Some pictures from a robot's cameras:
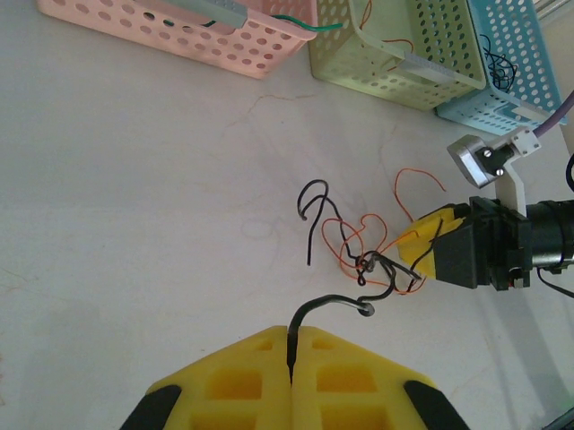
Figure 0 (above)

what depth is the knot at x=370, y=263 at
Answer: about 36.0 centimetres
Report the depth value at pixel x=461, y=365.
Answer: about 39.5 centimetres
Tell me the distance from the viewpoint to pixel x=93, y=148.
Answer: about 25.9 centimetres
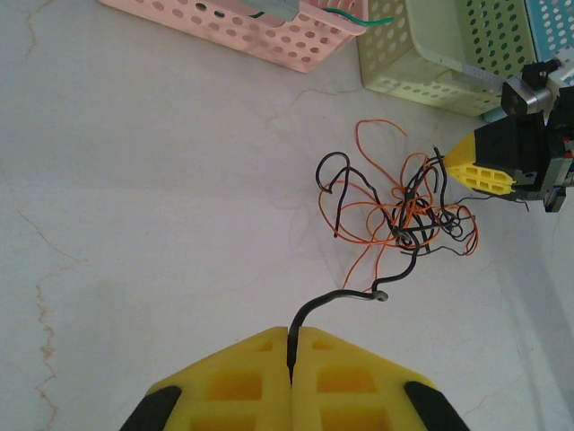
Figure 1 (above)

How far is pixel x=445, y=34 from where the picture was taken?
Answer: about 47.7 centimetres
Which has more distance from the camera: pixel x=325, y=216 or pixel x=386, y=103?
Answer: pixel x=386, y=103
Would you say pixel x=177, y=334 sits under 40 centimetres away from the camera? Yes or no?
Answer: yes
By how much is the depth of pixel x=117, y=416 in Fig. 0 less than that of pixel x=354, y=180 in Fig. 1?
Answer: 12.8 centimetres
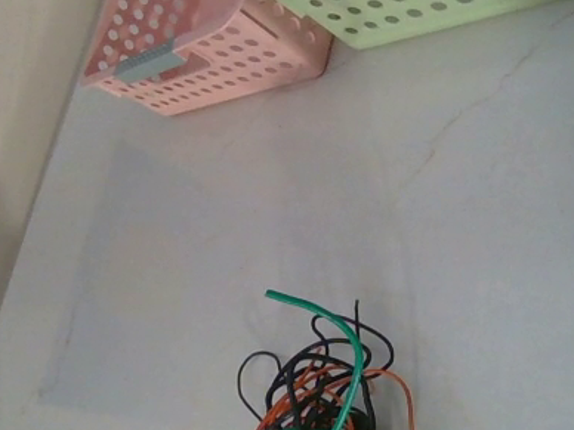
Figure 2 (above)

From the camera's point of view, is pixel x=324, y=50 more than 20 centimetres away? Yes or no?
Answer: yes
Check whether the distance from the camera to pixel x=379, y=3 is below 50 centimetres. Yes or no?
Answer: yes
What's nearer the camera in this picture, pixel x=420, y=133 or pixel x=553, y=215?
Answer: pixel x=553, y=215
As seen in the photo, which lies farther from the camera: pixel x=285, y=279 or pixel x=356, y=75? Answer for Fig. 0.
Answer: pixel x=356, y=75
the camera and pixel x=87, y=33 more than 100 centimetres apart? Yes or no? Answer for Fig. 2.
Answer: no
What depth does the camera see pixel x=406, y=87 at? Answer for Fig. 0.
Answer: about 41.6 centimetres
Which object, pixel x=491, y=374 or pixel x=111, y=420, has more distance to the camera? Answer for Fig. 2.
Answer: pixel x=111, y=420
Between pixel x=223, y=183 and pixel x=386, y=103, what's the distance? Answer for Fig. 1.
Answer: about 22.3 centimetres
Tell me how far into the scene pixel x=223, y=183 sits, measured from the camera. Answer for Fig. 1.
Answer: about 28.7 centimetres
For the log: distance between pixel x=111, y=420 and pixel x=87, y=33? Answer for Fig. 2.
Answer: about 61.7 centimetres
